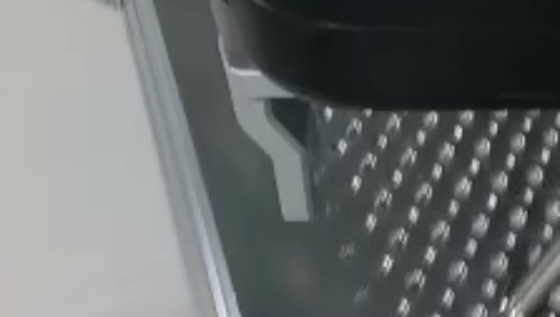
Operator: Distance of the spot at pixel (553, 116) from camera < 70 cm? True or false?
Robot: true
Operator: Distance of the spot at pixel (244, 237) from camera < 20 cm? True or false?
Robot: false
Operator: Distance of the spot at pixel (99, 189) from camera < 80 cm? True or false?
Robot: true
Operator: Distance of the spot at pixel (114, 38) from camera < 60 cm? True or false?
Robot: true
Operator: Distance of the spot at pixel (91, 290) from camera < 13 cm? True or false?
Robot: false
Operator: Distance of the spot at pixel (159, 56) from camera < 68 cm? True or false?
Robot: true
